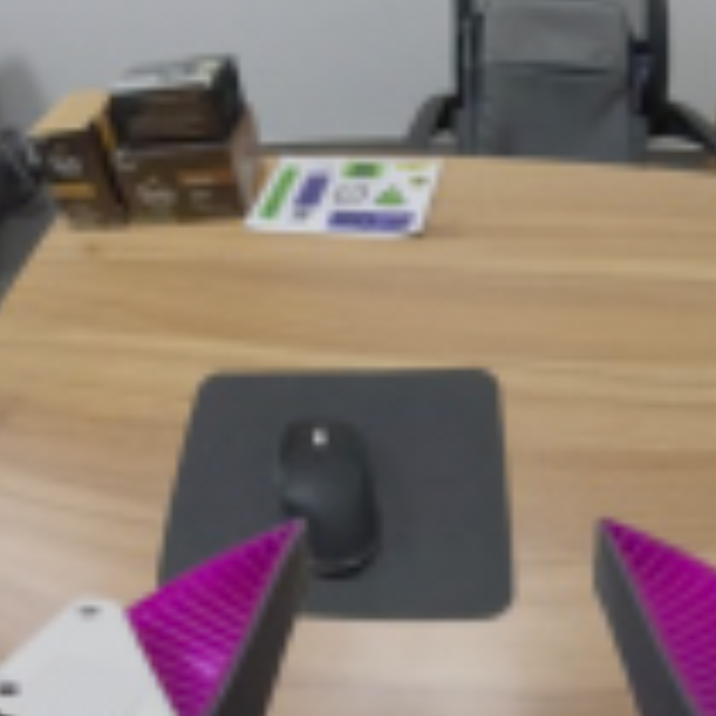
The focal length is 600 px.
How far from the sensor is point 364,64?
1682mm

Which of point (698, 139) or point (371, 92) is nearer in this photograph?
point (698, 139)

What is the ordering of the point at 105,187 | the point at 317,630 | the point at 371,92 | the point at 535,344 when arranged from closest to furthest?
the point at 317,630, the point at 535,344, the point at 105,187, the point at 371,92

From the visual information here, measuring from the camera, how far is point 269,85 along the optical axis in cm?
179.3

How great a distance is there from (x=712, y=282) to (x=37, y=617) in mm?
692

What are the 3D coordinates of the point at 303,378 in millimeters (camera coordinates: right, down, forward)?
(-47, 18, 512)

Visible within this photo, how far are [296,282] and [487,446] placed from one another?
25.5cm

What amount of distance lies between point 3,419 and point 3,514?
0.360 ft

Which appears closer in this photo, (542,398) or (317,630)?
(317,630)

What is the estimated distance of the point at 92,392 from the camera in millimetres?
535

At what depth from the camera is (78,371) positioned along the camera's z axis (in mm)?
553

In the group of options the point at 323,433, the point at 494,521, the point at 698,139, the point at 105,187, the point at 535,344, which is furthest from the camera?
the point at 698,139

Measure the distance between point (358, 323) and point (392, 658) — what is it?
11.60 inches

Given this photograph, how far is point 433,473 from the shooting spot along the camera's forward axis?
440 millimetres

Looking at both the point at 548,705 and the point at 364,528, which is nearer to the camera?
the point at 548,705

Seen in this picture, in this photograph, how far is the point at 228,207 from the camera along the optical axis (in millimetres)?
648

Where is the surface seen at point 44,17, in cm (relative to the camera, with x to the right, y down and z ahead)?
(-119.7, -117.1, 166.2)

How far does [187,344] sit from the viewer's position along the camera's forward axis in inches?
21.90

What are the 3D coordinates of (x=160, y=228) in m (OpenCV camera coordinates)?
(-0.240, -0.148, 0.674)

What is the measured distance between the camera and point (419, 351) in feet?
1.692

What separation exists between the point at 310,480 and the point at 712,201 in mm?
548

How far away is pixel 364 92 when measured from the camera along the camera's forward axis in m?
1.753

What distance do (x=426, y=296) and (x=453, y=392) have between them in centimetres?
11.2
